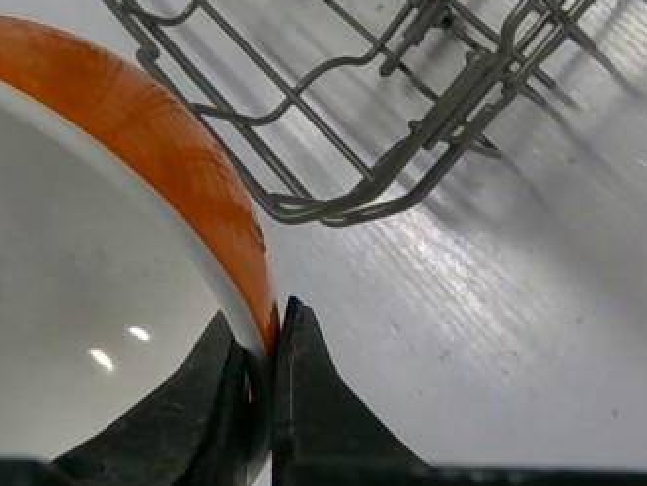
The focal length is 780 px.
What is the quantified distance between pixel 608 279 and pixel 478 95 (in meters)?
0.111

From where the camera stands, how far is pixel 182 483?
0.226 feet

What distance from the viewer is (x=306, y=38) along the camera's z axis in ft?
1.334

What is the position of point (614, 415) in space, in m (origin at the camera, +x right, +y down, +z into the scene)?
(0.119, 0.071, 0.323)

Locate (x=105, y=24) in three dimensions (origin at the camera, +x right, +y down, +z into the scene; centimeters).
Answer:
(-14.0, -14.0, 49.1)

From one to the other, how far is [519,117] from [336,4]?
0.115 metres

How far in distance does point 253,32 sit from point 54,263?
0.282 meters

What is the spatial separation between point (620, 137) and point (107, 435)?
0.288 meters

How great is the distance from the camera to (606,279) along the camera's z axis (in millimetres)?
325

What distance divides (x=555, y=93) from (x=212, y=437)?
289mm

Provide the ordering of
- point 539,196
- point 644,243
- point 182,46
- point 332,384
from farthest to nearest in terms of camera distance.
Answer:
point 182,46
point 539,196
point 644,243
point 332,384

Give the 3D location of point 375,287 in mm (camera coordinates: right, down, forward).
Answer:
(25, 22, 383)

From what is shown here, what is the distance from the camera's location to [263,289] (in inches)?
4.87

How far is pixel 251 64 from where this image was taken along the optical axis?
42.5cm

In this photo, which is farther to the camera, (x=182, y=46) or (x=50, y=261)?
(x=182, y=46)

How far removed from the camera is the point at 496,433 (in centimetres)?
34.9

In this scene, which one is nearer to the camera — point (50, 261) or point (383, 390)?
point (50, 261)

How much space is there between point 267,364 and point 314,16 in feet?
1.047

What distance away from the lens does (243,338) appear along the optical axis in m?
0.117

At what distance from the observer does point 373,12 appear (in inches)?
15.15

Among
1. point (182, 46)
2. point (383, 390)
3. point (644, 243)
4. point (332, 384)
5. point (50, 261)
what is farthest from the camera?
point (182, 46)

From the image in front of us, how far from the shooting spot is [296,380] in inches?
4.00

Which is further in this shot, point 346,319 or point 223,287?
point 346,319
